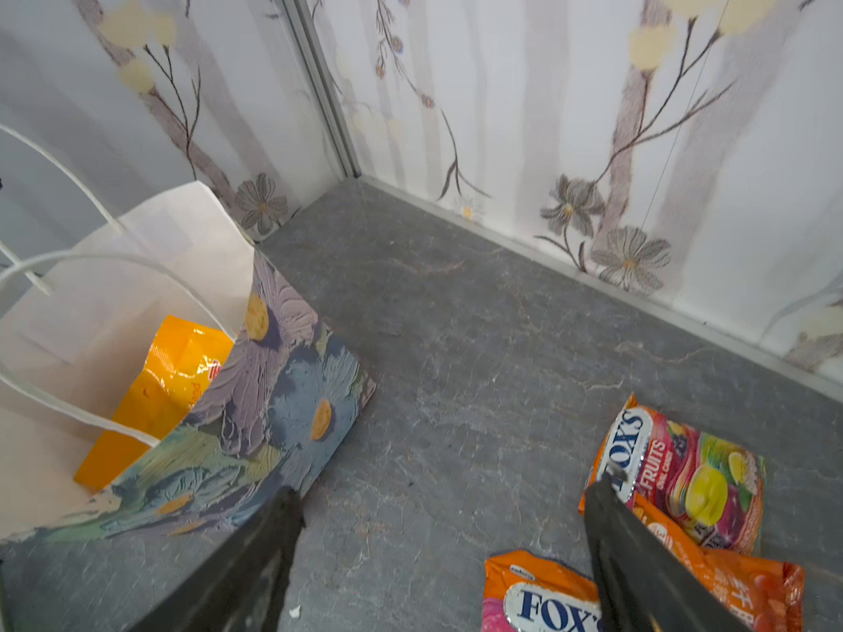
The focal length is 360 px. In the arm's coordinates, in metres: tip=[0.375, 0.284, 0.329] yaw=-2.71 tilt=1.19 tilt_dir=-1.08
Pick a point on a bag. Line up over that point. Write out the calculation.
Bag: at (262, 431)
Going straight down, the gripper lands at: (484, 597)
Offset right in the image ≈ -0.144 m
Offset up in the image ≈ 0.080 m
Image right, in the arm's axes = (cos(yaw), sin(yaw)) = (cos(-2.71), sin(-2.71)) = (-0.908, -0.418)
Image up, in the arm's axes = (-sin(yaw), cos(yaw)) = (0.418, -0.908)
Move = offset right × image right + offset up × image up = -0.144 × (-0.908, -0.418) + 0.080 × (0.418, -0.908) = (0.164, -0.012) m
Target = tip + move = (0.375, 0.284) + (0.164, -0.012) = (0.539, 0.272) m
Distance to move = √(0.164² + (-0.012)²) = 0.164 m
Lined up already (within 0.02 m)? 0.164 ≥ 0.02, so no
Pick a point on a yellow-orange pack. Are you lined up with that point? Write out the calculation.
Yellow-orange pack: at (188, 352)
Going straight down, the gripper lands at: (484, 597)
Offset right in the image ≈ -0.229 m
Offset up in the image ≈ 0.147 m
Image right, in the arm's axes = (cos(yaw), sin(yaw)) = (cos(-2.71), sin(-2.71)) = (-0.908, -0.418)
Image up, in the arm's axes = (-sin(yaw), cos(yaw)) = (0.418, -0.908)
Move = offset right × image right + offset up × image up = -0.229 × (-0.908, -0.418) + 0.147 × (0.418, -0.908) = (0.269, -0.038) m
Target = tip + move = (0.375, 0.284) + (0.269, -0.038) = (0.644, 0.246) m
Distance to move = √(0.269² + (-0.038)²) = 0.272 m
Lined up (within 0.02 m)? 0.272 ≥ 0.02, so no
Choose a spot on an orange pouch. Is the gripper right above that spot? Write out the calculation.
Orange pouch: at (697, 475)
Going straight down, the gripper lands at: (484, 597)
Offset right in the image ≈ 0.206 m
Offset up in the image ≈ 0.081 m
Image right, in the arm's axes = (cos(yaw), sin(yaw)) = (cos(-2.71), sin(-2.71)) = (-0.908, -0.418)
Image up, in the arm's axes = (-sin(yaw), cos(yaw)) = (0.418, -0.908)
Move = offset right × image right + offset up × image up = 0.206 × (-0.908, -0.418) + 0.081 × (0.418, -0.908) = (-0.153, -0.160) m
Target = tip + move = (0.375, 0.284) + (-0.153, -0.160) = (0.222, 0.124) m
Distance to move = √((-0.153)² + (-0.160)²) = 0.221 m
Lined up (within 0.02 m)? 0.221 ≥ 0.02, so no
